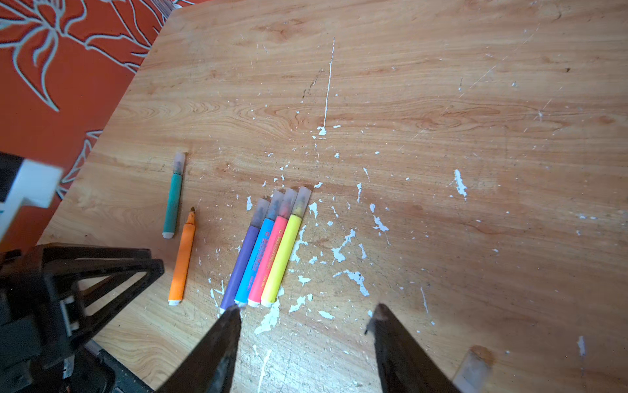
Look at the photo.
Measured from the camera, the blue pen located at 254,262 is 26 cm away.
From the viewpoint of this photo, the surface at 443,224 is 22 cm away.
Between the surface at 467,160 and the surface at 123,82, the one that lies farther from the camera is the surface at 123,82.
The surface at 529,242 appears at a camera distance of 19 cm.
